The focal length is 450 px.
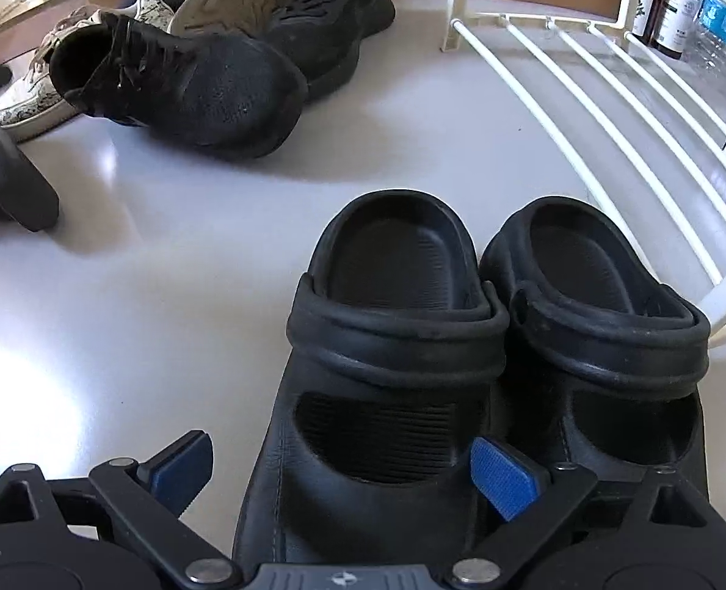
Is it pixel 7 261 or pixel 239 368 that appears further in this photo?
pixel 7 261

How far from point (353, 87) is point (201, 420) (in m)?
0.340

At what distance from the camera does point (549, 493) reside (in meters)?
0.076

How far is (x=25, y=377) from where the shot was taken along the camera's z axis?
0.261 m

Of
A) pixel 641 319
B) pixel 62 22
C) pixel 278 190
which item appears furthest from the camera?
pixel 62 22

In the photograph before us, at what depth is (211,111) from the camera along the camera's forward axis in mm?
295

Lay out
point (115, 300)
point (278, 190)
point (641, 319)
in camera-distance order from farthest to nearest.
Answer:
point (278, 190) > point (115, 300) > point (641, 319)

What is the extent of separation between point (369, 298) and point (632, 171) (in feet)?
0.975

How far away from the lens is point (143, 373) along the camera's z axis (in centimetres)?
26.1

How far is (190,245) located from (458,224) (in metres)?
0.193

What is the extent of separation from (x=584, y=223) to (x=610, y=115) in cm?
24.7

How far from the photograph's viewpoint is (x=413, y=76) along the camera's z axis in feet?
1.408

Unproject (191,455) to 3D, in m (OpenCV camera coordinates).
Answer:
(-0.044, 0.041, 0.105)

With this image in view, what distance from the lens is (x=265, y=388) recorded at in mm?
254

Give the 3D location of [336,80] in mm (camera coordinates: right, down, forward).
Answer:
(-24, -206, 401)

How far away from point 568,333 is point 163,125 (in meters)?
0.310

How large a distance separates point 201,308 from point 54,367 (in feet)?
0.395

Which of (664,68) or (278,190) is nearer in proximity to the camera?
(278,190)

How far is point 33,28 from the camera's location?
75.9cm

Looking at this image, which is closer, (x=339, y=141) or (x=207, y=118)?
(x=207, y=118)

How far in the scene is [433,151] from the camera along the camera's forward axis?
361 millimetres

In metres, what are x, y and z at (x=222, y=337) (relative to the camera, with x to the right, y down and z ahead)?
(-0.087, 0.026, 0.274)

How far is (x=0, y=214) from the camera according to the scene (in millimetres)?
350
